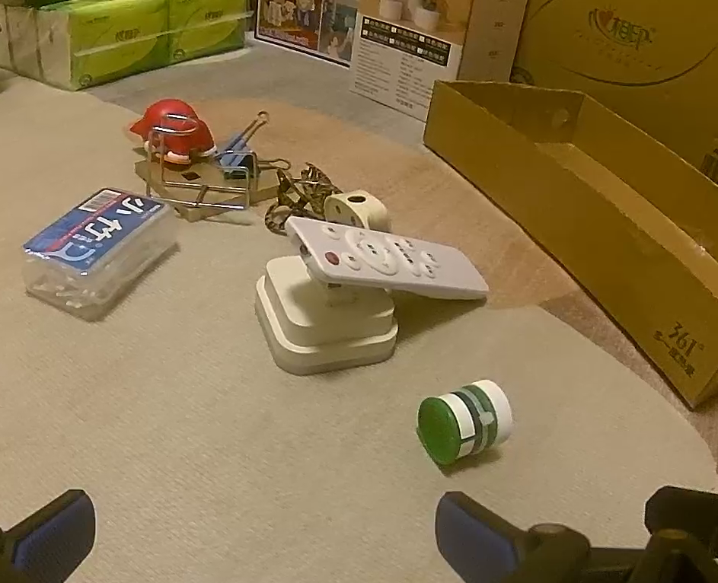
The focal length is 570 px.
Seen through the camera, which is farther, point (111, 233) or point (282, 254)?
point (282, 254)

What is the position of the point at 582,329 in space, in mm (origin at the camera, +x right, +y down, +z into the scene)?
(144, 21, 344)

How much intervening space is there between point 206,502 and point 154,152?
0.281m

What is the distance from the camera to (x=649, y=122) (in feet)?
1.785

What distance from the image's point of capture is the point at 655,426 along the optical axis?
0.947ft

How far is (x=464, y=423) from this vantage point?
23.1 centimetres

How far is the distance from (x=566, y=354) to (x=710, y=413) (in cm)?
10.9

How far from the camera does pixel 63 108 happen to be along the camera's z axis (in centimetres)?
49.0

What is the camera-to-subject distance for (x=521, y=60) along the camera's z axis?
0.605 meters

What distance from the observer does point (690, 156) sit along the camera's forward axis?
0.532 m

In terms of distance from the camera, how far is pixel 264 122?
50.0 cm

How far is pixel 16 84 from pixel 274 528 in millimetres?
599

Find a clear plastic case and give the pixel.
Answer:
(101, 248)

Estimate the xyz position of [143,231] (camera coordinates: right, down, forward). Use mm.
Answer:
(-117, -35, 296)

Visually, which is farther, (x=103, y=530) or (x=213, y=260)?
(x=213, y=260)

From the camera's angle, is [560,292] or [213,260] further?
[560,292]

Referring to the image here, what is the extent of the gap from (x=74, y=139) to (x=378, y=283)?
0.333 meters

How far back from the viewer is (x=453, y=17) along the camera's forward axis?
49.4cm
